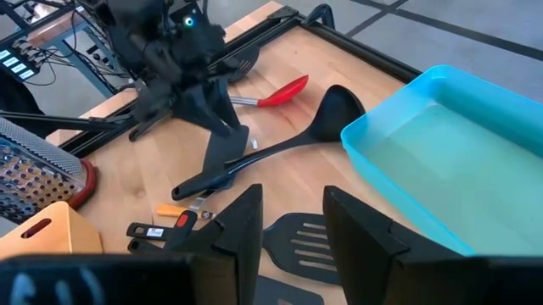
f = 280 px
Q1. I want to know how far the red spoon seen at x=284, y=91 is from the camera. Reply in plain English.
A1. The red spoon seen at x=284, y=91 sits about 51.0 cm away.

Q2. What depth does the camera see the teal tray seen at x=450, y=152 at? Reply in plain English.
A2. Roughly 36.6 cm from the viewpoint.

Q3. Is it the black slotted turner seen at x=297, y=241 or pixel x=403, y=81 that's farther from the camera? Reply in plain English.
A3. That's pixel x=403, y=81.

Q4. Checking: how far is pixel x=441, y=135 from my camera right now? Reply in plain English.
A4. About 38.6 cm from the camera.

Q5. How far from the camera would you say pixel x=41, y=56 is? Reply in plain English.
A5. Estimated at 159.6 cm.

